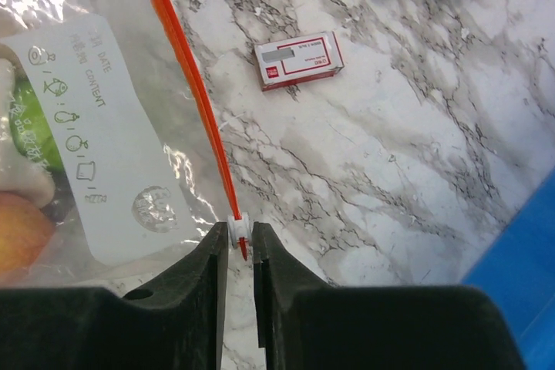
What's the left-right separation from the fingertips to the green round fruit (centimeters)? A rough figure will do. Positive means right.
-12

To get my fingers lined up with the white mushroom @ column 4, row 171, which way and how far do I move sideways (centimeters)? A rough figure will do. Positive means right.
-14

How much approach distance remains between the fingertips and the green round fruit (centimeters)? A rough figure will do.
6

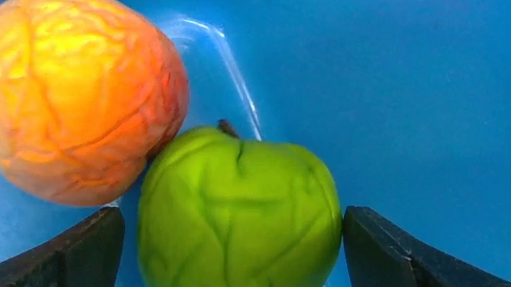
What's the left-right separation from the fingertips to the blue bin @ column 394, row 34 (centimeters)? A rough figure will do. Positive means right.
5

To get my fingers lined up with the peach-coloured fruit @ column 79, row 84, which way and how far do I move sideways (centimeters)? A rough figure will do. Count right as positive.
-4

